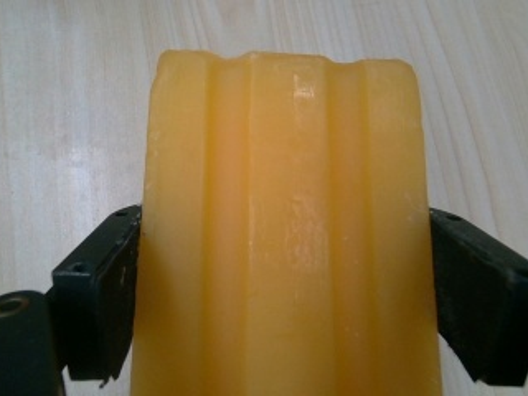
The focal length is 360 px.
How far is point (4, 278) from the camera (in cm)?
18.4
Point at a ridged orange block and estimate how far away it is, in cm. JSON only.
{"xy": [286, 306], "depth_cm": 7.7}
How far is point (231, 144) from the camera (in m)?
0.084
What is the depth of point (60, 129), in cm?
20.0
